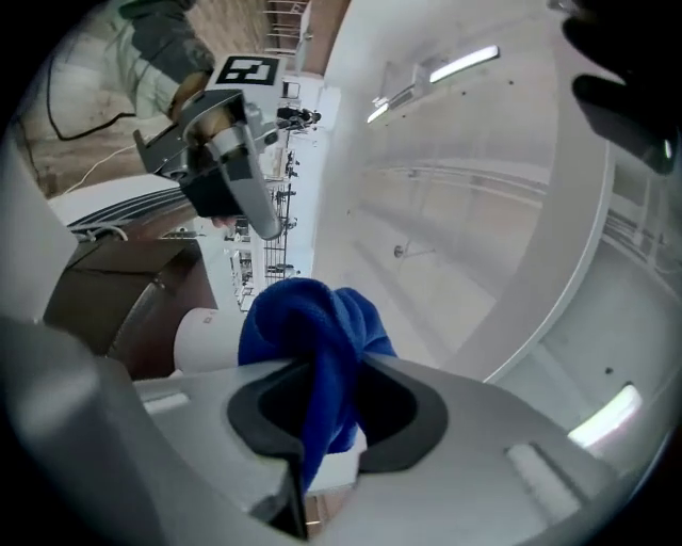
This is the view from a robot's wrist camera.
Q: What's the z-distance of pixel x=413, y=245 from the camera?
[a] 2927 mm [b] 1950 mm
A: a
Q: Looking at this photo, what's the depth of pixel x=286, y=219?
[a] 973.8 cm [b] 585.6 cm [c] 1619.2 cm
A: b
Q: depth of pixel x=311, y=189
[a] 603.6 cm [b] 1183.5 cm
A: a
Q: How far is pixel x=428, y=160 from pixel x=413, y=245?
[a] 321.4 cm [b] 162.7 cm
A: b
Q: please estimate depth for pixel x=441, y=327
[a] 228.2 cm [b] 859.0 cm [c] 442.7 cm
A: a
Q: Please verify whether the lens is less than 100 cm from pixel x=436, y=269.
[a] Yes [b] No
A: b
